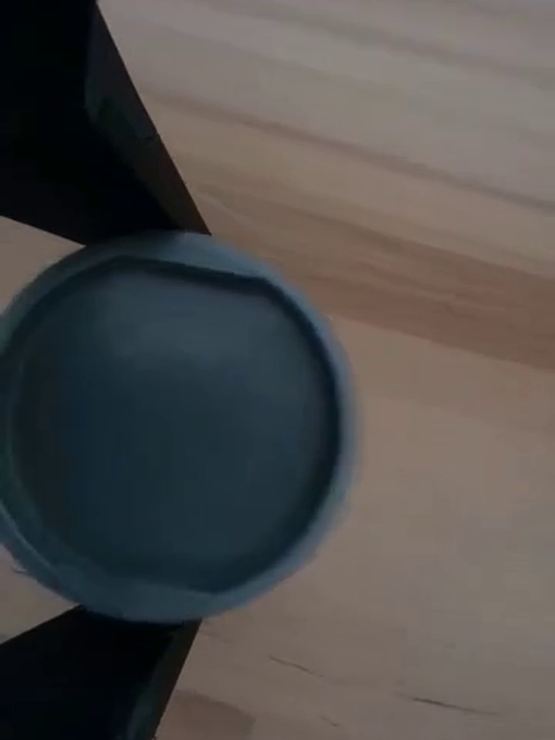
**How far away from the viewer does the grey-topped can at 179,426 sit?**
8.6 cm

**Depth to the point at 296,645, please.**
13.2 cm

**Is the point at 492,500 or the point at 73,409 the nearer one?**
the point at 73,409

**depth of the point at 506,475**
14.2 cm

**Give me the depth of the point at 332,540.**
13.7 cm

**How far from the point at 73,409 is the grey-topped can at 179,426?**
1.8 cm

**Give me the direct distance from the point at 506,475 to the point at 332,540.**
5.3 cm

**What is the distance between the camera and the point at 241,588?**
8.3 cm

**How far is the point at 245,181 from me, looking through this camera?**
15.0 cm

